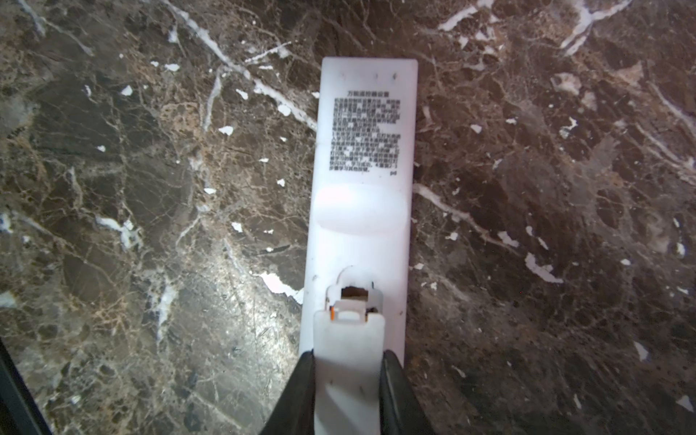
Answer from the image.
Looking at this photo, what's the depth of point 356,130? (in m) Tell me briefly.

0.119 m from the camera.

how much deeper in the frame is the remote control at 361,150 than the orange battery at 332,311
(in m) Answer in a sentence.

The remote control at 361,150 sits 0.032 m further back.

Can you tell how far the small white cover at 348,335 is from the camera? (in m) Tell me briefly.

About 0.084 m.

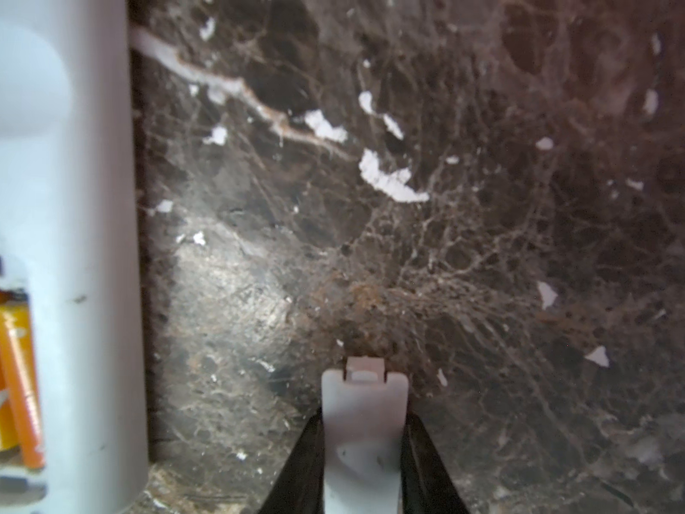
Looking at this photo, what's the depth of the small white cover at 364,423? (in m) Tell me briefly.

0.084 m from the camera.

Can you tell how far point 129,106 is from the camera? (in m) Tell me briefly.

About 0.078 m.

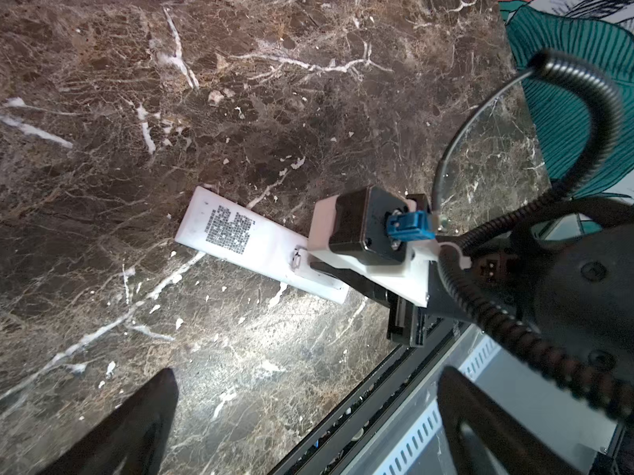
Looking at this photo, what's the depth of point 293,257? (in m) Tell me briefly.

0.264 m from the camera.

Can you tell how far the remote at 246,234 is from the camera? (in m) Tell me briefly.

About 0.242 m.

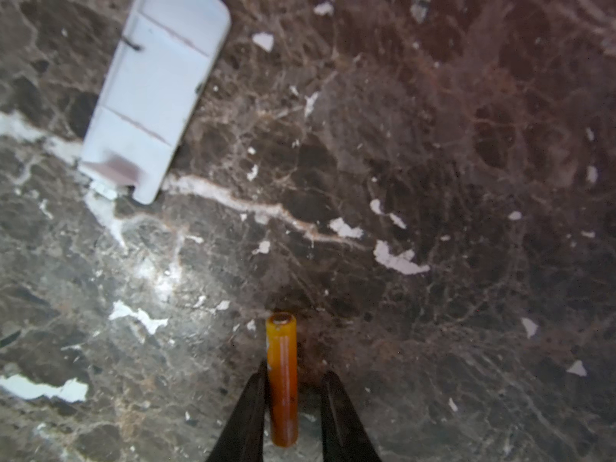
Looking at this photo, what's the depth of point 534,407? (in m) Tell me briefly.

0.108 m from the camera.

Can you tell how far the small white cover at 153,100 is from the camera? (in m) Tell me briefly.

About 0.077 m.

